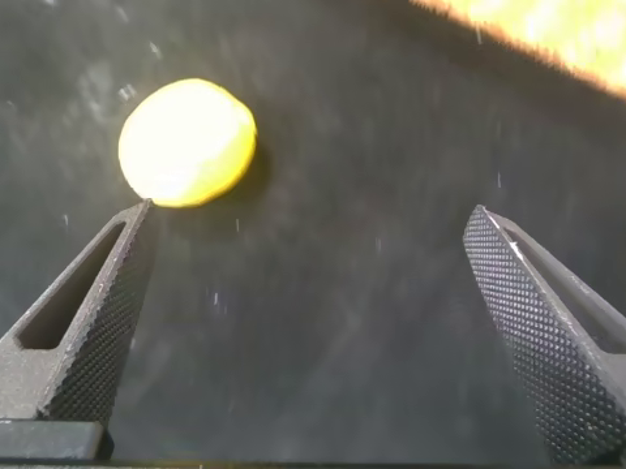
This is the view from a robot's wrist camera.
### What's the range from the camera to the point at (67, 46)? [meters] Format: JSON
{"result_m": 0.300}

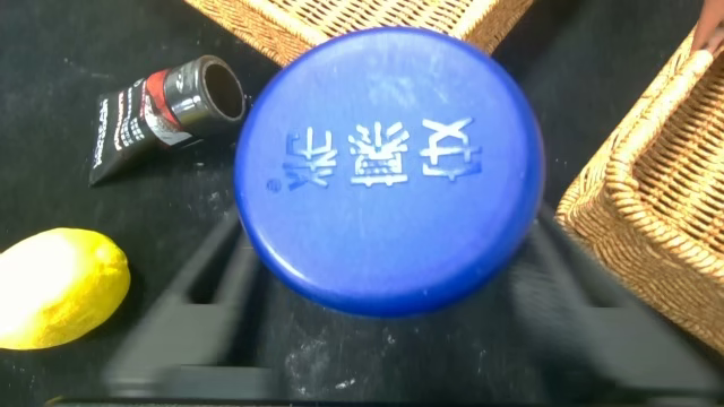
### What's the range from the camera to the point at (330, 348)? [meters] Format: JSON
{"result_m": 0.216}

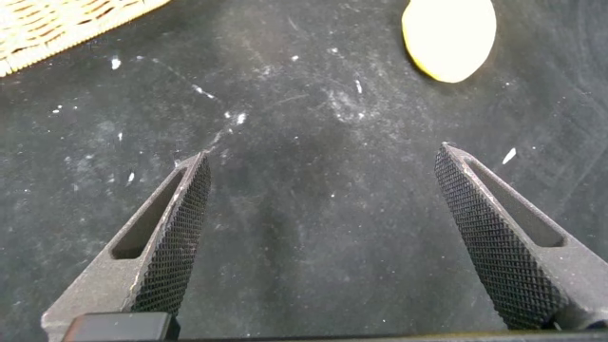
### What's the range from the camera to the point at (414, 286)? [meters] Format: JSON
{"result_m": 0.213}

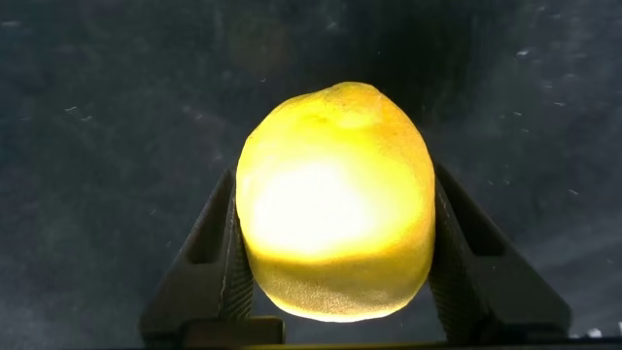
### What's the range from the camera to the point at (81, 135)? [meters] Format: JSON
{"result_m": 0.124}

